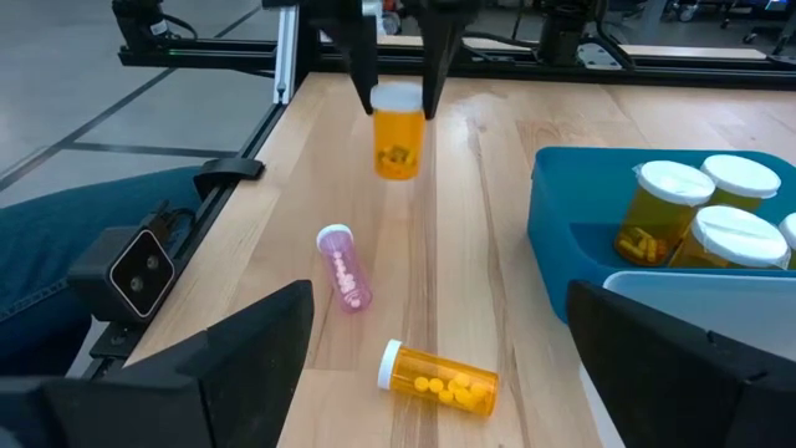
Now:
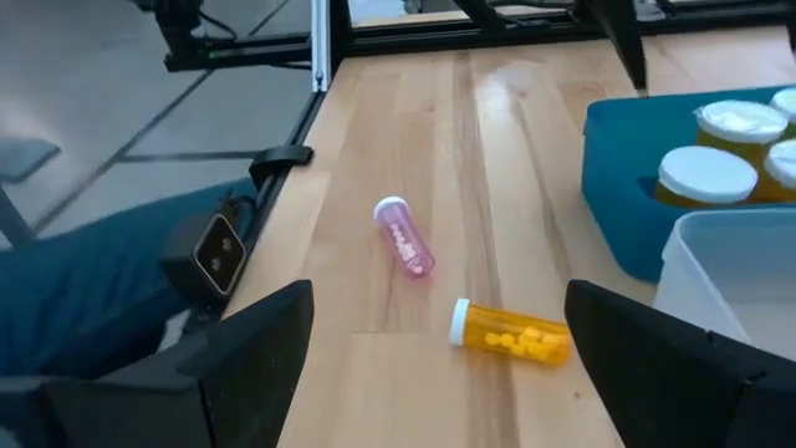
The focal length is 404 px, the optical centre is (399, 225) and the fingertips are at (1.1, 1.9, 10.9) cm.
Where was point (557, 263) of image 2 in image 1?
[496, 308]
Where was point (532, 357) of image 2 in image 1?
[460, 406]
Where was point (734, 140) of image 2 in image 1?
[667, 199]
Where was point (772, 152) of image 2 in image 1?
[699, 215]
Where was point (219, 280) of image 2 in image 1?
[138, 302]
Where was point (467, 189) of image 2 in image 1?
[415, 223]
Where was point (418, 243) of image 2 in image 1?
[358, 276]
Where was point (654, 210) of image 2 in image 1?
[593, 264]
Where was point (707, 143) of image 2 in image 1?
[644, 200]
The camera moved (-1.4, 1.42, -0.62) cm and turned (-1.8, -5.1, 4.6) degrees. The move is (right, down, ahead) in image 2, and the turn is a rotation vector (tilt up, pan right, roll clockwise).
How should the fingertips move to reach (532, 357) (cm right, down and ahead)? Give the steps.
Same point in image 1: (460, 406)
Lens distortion: small
Without the rotation = (460, 406) rotated by (1.8, 5.1, -4.6) degrees = (510, 387)
Shift in y = 387 - 357 = 30 px
Pixels from centre = 387 - 225 = 162 px
Depth = (focal length * move down - pixels from centre * move ahead) / shift = (404 * 1.42 - 162 * (-0.62)) / 30 = (573.68 - (-100.44)) / 30 = 674.12 / 30 = 22.5 cm
Right of the camera = (x - centre x) * depth / focal length = (532 - 399) * 22.5 / 404 = 7.4 cm
Down from the camera = (y - centre y) * depth / focal length = (357 - 225) * 22.5 / 404 = 7.4 cm
From the fingertips = (right, down, depth) - fingertips = (7.4, 7.4, 22.5) - (1.1, 1.9, 10.9) = (6.3, 5.5, 11.6) cm
Would the fingertips close on that exact spot? no
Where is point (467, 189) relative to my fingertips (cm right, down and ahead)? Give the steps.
Same point in image 1: (415, 223)
Lens distortion: small, but the parallax is too slight for a reliable depth
Estimated depth ≈ 34.1 cm
Right of the camera = (x - centre x) * depth / focal length = (467 - 399) * 34.1 / 404 = 5.7 cm
Down from the camera = (y - centre y) * depth / focal length = (189 - 225) * 34.1 / 404 = -3.0 cm
From the fingertips = (right, down, depth) - fingertips = (5.7, -3.0, 34.1) - (1.1, 1.9, 10.9) = (4.6, -4.9, 23.2) cm
Would the fingertips close on that exact spot? no
